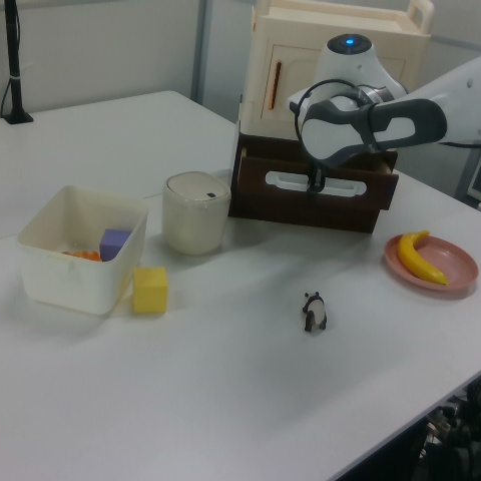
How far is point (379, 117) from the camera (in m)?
0.826
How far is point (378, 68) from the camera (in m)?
0.946
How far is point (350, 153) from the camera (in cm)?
90.6
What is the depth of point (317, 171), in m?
1.145
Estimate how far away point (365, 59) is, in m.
0.941
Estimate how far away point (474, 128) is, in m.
0.751
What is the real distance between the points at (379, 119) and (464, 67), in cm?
12.0
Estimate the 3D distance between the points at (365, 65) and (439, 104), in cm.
21.0
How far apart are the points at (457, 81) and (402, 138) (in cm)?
9.7
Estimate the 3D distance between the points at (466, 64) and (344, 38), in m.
0.252
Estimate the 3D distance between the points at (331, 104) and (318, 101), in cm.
11.4
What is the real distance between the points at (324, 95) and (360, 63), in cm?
8.4
